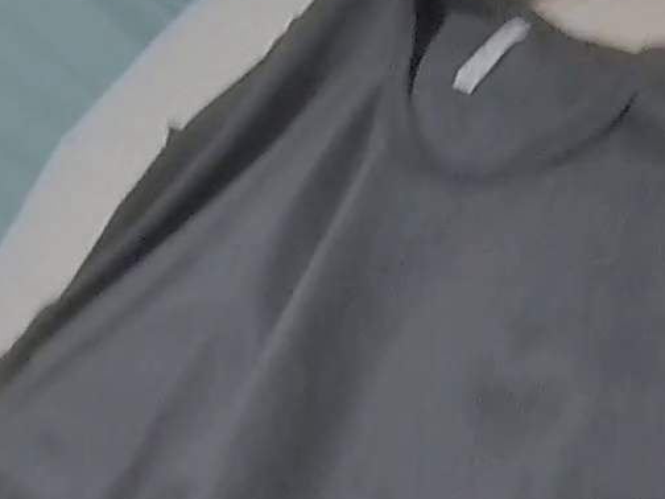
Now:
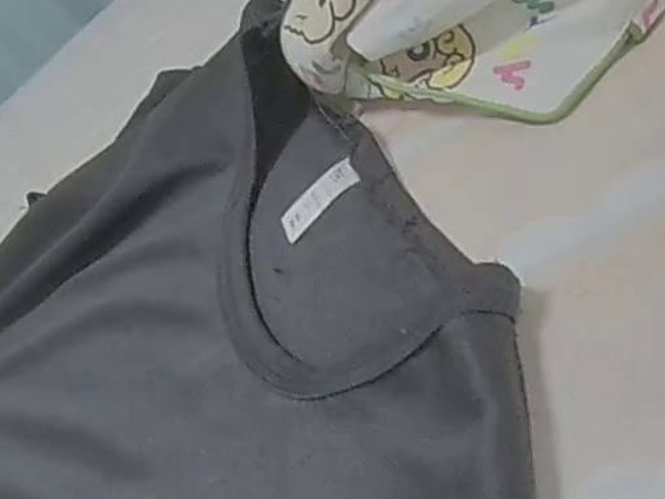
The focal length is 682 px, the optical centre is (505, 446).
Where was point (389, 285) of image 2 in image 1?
[581, 92]
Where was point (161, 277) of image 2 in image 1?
[323, 158]
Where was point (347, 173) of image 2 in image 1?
[512, 34]
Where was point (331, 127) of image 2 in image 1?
[482, 16]
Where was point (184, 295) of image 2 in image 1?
[352, 162]
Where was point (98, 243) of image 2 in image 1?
[246, 159]
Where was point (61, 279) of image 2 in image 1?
[206, 199]
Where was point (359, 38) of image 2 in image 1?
out of view
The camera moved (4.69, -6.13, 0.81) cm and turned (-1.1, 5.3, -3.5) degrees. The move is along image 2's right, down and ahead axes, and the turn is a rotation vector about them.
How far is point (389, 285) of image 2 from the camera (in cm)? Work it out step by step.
Match in image 1: (581, 92)
Lens distortion: too large to triangulate
Depth by eye: about 17.6 cm
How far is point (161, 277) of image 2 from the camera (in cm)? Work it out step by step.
Match in image 1: (323, 158)
Lens distortion: too large to triangulate
Depth by eye: about 23.5 cm
